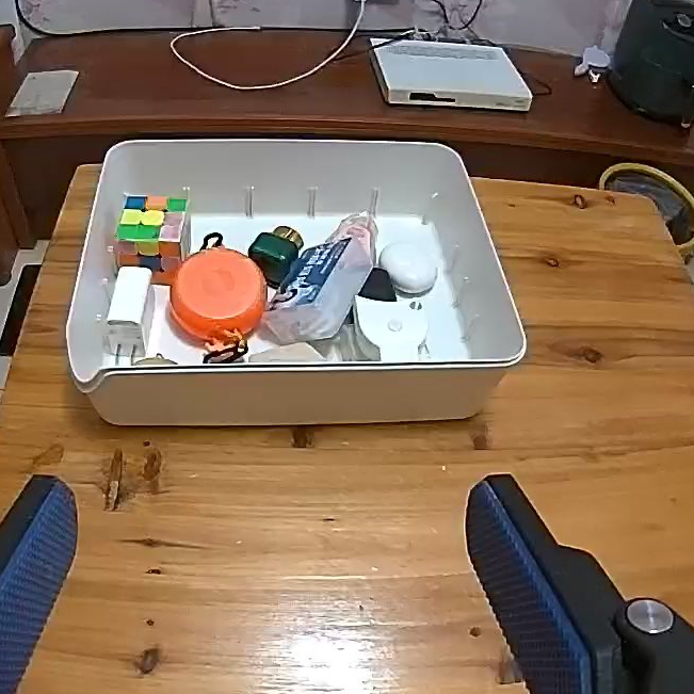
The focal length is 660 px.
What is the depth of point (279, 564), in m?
0.406
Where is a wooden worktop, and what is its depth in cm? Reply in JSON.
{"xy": [372, 628], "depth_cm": 37.9}
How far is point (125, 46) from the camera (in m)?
1.416
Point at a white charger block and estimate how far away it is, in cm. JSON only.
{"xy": [127, 323], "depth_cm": 47.6}
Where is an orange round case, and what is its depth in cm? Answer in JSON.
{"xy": [218, 291], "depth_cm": 49.8}
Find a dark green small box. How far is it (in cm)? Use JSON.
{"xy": [276, 248], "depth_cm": 53.3}
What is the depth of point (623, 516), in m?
0.423
